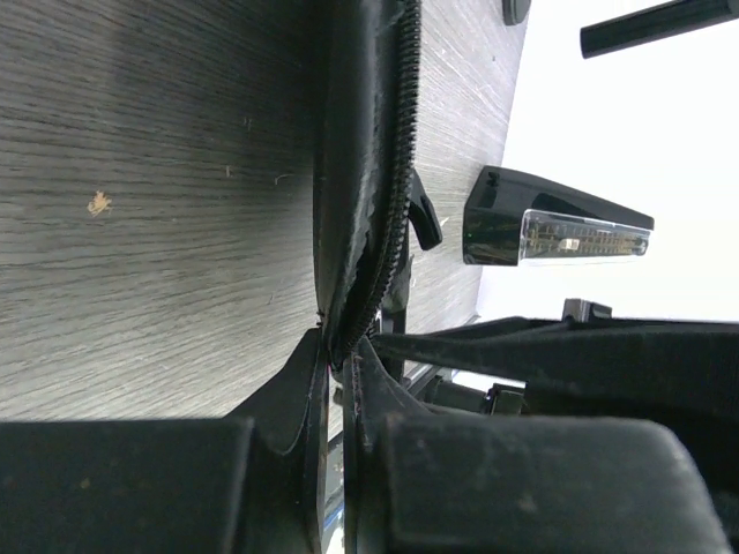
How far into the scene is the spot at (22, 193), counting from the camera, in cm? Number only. 12.1
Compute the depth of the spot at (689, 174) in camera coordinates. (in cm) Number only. 69.2
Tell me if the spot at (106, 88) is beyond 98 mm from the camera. yes
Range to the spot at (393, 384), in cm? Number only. 9.8
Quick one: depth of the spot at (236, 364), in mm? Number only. 224
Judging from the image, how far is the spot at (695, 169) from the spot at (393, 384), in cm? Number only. 75.0
